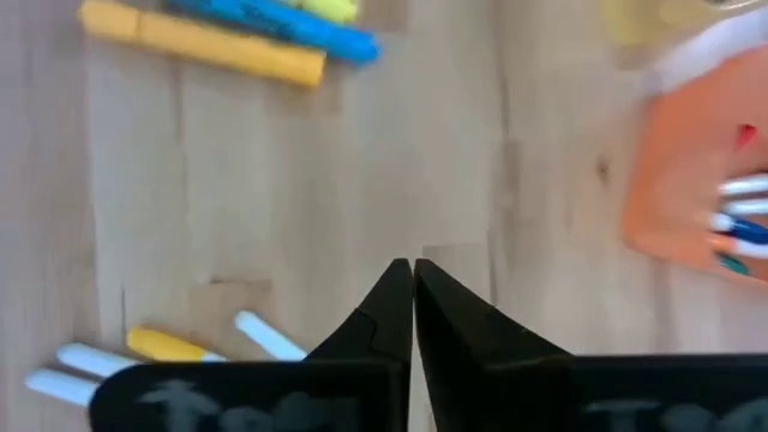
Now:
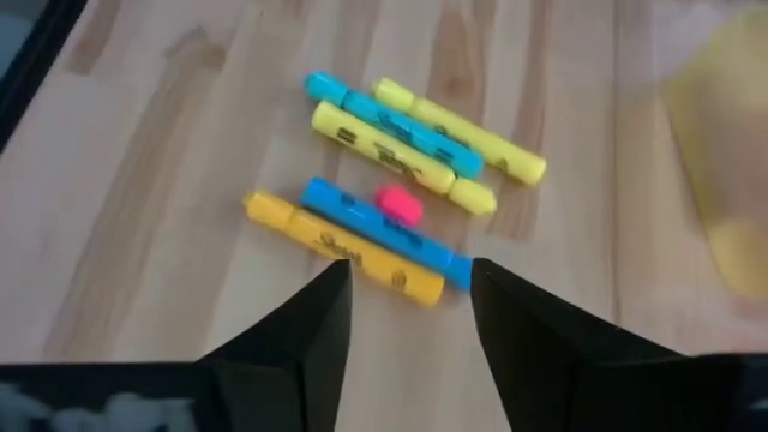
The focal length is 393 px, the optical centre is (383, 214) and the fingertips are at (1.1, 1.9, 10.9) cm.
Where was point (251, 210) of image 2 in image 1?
[88, 20]
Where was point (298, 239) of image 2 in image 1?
[154, 45]
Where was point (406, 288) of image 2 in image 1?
[282, 75]
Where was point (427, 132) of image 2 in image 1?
out of view
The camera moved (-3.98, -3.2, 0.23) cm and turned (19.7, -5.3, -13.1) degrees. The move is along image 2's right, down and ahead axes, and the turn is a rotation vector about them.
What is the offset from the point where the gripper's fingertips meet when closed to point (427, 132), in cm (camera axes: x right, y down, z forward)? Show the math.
Match in image 1: out of view, so can't triangulate
Estimated depth ≈ 24.2 cm
Right of the camera = (x − centre x) × depth / focal length = (427 − 383) × 24.2 / 393 = 2.7 cm
Down from the camera = (y − centre y) × depth / focal length = (132 − 214) × 24.2 / 393 = -5.0 cm
From the fingertips = (right, down, depth) − fingertips = (2.7, -5.0, 24.2) − (1.1, 1.9, 10.9) = (1.6, -6.9, 13.3) cm
Between the fingers? no
